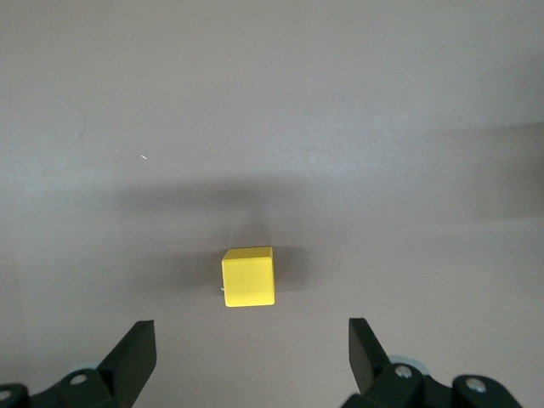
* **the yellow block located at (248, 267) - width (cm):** 4.9
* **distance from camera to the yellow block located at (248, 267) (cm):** 32.1
